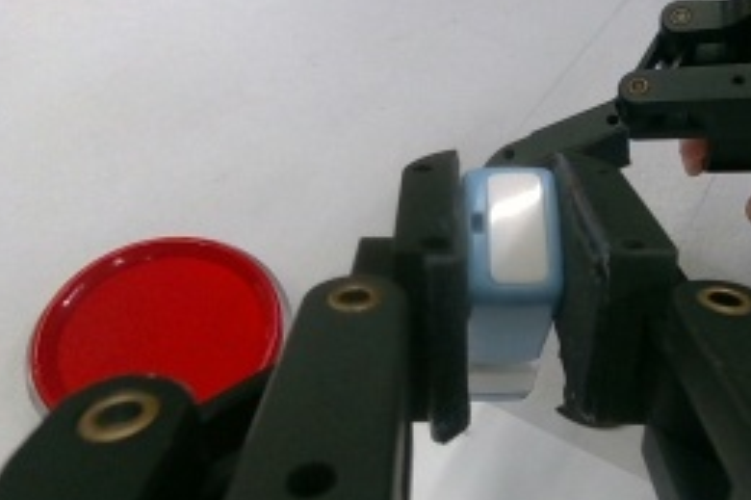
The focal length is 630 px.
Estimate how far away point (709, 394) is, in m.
0.068
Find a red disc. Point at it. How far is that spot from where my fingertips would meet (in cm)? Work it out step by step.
Where the fingertips would meet: at (490, 238), depth ≈ 10.8 cm
Red disc: at (171, 313), depth ≈ 20.6 cm
Forward = object depth - fingertip depth = 20.6 - 10.8 = 9.8 cm
Right of the fingertips ≈ -10.1 cm
Down from the fingertips ≈ 2.0 cm
Total distance = √(forward² + right² + down²) = √(9.8² + (-10.1)² + 2.0²) = 14.2 cm
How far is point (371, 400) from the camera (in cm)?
6.3
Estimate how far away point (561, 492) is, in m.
0.202
